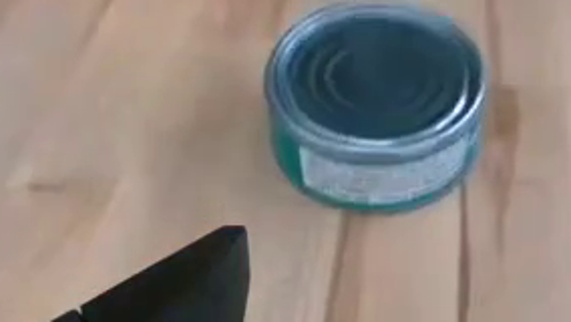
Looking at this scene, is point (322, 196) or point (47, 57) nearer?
point (322, 196)

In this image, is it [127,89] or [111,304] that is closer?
[111,304]

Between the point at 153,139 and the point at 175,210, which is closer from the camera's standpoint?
the point at 175,210

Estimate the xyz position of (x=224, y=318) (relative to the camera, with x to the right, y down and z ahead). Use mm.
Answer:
(-8, 23, 97)

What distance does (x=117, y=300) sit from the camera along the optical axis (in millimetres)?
82

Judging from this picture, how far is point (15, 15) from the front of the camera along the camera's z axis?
1.118ft

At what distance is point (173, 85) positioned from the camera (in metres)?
0.298

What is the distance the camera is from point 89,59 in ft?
1.031

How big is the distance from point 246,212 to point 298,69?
57mm

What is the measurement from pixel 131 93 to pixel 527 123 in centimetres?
17.1

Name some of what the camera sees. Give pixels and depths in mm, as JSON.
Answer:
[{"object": "can", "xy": [372, 109], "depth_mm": 234}]

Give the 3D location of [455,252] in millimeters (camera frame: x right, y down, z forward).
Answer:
(61, 33, 227)

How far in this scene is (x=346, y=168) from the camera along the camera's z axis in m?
0.228

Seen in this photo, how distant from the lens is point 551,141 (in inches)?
9.96

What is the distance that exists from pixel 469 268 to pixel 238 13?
0.175 meters

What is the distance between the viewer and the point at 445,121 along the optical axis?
0.748ft

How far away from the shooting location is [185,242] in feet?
0.800
